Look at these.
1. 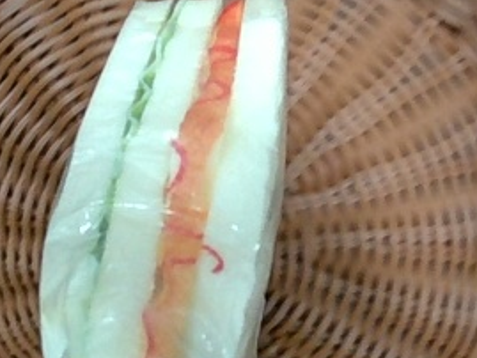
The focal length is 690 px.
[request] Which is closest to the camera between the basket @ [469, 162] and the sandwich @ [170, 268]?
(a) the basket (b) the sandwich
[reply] b
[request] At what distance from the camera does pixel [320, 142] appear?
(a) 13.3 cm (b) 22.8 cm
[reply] b
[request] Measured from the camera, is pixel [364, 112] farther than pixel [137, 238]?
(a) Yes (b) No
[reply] a
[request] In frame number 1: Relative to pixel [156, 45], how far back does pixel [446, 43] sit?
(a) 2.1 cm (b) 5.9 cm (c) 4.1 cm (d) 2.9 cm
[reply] c
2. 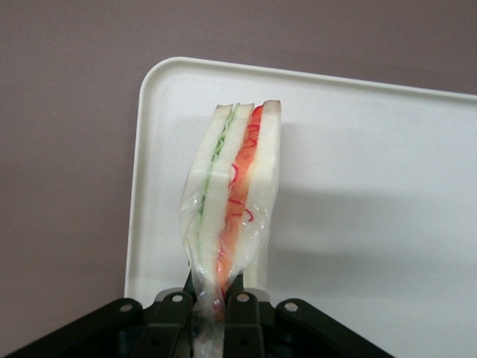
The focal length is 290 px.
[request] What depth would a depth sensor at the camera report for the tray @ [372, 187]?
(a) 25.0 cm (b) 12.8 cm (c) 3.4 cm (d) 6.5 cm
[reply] a
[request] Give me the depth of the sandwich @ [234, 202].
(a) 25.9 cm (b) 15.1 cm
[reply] b
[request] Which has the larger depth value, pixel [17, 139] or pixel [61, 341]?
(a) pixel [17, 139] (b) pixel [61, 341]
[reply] a
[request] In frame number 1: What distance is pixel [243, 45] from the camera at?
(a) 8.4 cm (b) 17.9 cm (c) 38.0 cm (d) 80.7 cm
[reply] b
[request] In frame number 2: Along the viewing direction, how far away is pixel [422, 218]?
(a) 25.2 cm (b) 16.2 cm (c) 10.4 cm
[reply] a
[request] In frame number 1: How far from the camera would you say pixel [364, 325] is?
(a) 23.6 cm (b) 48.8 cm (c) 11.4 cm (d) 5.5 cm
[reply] a
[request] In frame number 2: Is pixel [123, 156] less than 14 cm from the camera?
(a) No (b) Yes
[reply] a
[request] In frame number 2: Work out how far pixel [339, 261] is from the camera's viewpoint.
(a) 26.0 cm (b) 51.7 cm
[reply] a
